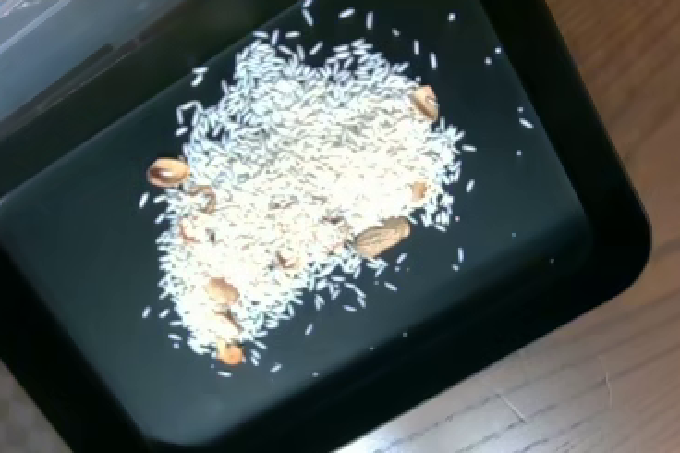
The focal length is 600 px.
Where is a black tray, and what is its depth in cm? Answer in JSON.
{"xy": [185, 435], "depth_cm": 31.4}
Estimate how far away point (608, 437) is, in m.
0.321
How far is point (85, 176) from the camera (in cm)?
28.1
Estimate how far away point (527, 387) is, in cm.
31.3
